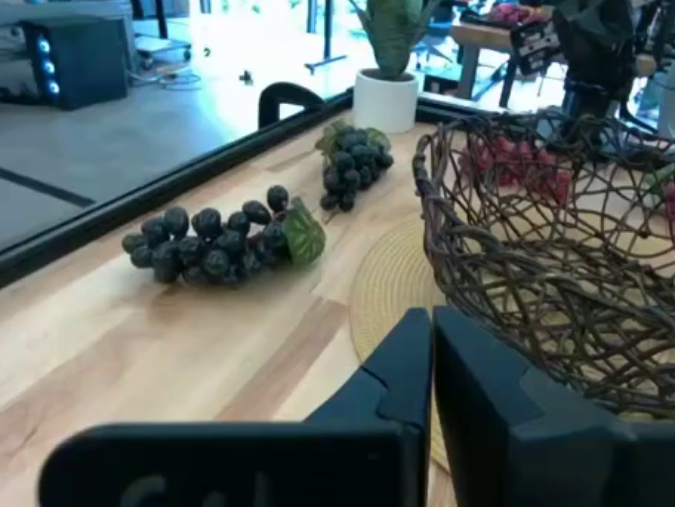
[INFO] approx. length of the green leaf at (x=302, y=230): 2 inches
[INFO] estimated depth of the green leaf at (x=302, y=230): 15 inches
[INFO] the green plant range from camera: 24 inches
